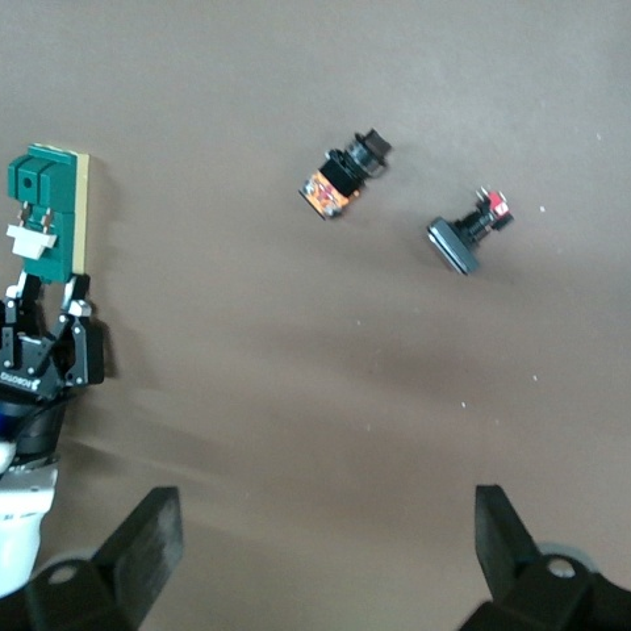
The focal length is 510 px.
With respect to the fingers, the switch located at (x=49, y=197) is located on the left.
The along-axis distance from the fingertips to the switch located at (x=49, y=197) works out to 0.294 metres.
